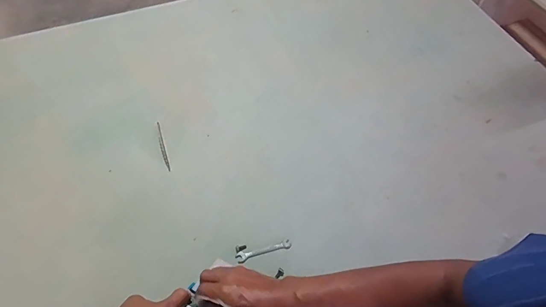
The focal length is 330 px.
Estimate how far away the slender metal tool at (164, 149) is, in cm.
81.0
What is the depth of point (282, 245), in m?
0.68
